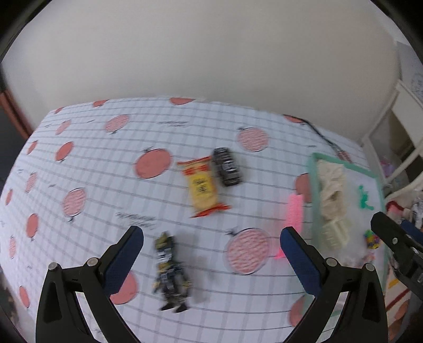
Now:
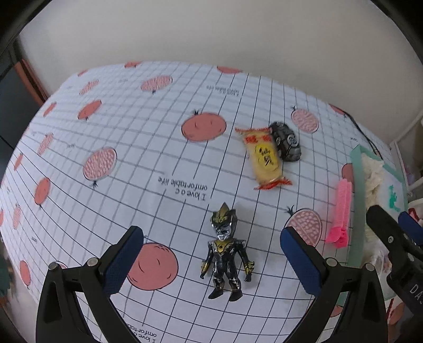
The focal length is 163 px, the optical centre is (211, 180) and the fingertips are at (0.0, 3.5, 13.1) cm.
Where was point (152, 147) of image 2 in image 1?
[112, 186]
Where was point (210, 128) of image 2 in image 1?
[158, 164]
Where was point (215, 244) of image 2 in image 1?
[159, 265]
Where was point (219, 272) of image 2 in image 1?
[167, 288]
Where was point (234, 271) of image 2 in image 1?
[177, 288]
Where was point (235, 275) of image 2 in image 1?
[178, 291]
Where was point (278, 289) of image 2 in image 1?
[226, 303]
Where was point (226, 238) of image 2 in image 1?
[168, 261]
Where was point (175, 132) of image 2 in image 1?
[129, 171]
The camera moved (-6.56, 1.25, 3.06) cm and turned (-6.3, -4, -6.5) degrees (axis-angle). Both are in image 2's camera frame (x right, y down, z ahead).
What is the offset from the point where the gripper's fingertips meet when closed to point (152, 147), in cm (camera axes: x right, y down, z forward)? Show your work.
Same point in image 1: (112, 186)
Lens distortion: too large to triangulate
Depth ≈ 22.2 cm
Right of the camera ≈ -8.6 cm
Down from the camera ≈ -4.9 cm
From the fingertips = (right, down, depth) - fingertips = (-8.6, -4.9, 22.2) - (0.0, 3.5, 13.1) = (-8.6, -8.4, 9.1) cm
Between the fingers? no
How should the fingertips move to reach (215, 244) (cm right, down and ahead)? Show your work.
Same point in image 1: (159, 265)
Lens distortion: too large to triangulate
Depth ≈ 15.6 cm
Right of the camera ≈ 0.4 cm
Down from the camera ≈ 6.4 cm
From the fingertips = (right, down, depth) - fingertips = (0.4, 6.4, 15.6) - (0.0, 3.5, 13.1) = (0.4, 2.9, 2.5) cm
Between the fingers? no
